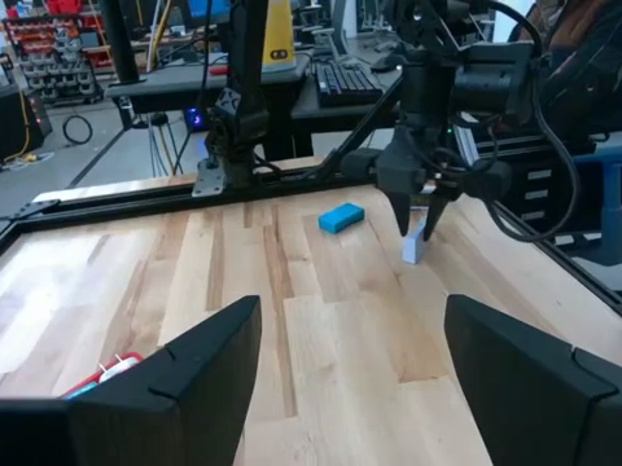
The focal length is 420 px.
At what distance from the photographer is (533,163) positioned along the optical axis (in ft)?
2.419

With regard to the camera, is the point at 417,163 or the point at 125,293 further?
the point at 125,293

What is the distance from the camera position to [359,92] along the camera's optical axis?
96.7 centimetres

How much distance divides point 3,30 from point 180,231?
17.115ft

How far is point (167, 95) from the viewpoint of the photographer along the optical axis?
1.006 metres

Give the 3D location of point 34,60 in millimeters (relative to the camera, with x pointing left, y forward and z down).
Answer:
(3047, 4640, -1905)

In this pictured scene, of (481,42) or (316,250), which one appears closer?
(481,42)

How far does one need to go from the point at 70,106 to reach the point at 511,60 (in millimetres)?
5895

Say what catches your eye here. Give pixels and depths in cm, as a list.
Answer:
- block (412, 249): 49.3 cm

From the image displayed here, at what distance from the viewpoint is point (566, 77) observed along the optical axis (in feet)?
2.448

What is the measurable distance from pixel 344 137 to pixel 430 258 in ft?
1.874

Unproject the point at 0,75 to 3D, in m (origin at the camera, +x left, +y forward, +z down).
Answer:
(3.312, 4.499, -1.680)

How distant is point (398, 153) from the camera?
1.413ft

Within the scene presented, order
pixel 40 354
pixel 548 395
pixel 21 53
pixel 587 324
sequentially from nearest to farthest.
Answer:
pixel 548 395, pixel 587 324, pixel 40 354, pixel 21 53

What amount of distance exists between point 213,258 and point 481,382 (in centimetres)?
50.3

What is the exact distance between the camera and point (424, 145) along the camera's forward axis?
1.406 ft

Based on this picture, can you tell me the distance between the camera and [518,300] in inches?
16.79

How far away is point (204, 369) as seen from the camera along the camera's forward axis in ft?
0.219
